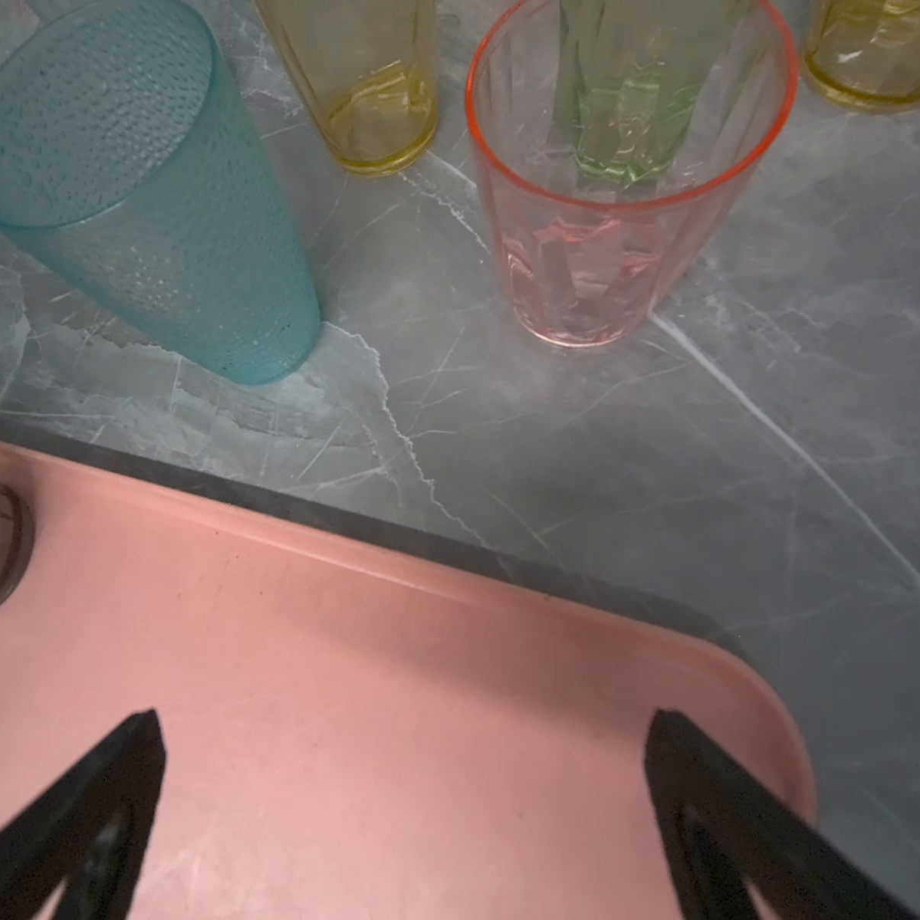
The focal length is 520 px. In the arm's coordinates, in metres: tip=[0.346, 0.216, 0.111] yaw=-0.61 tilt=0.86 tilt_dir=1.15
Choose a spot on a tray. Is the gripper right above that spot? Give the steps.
Tray: at (404, 714)
Going straight down, the gripper lands at: (452, 702)
Gap right in the picture ≈ -0.017 m
Gap up in the picture ≈ -0.003 m
Picture right, in the arm's axes = (cos(yaw), sin(yaw)) = (cos(-0.61), sin(-0.61)) = (0.820, -0.573)
Picture up, in the arm's axes = (-sin(yaw), cos(yaw)) = (0.573, 0.820)
Move = gap right · picture right + gap up · picture up = -0.017 · (0.820, -0.573) + (-0.003) · (0.573, 0.820) = (-0.016, 0.007) m
New position = tip + move = (0.346, 0.216) + (-0.016, 0.007) = (0.330, 0.223) m
Distance to move = √((-0.016)² + 0.007²) = 0.017 m
Lined up (within 0.02 m)? 0.017 < 0.02, so yes
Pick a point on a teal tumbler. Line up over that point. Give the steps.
Teal tumbler: at (103, 145)
Going straight down, the gripper lands at: (452, 702)
Gap right in the picture ≈ -0.103 m
Gap up in the picture ≈ 0.166 m
Picture right, in the arm's axes = (cos(yaw), sin(yaw)) = (cos(-0.61), sin(-0.61)) = (0.820, -0.573)
Picture up, in the arm's axes = (-sin(yaw), cos(yaw)) = (0.573, 0.820)
Move = gap right · picture right + gap up · picture up = -0.103 · (0.820, -0.573) + 0.166 · (0.573, 0.820) = (0.011, 0.195) m
New position = tip + move = (0.346, 0.216) + (0.011, 0.195) = (0.357, 0.411) m
Distance to move = √(0.011² + 0.195²) = 0.195 m
Lined up to begin with (within 0.02 m)? 0.195 ≥ 0.02, so no
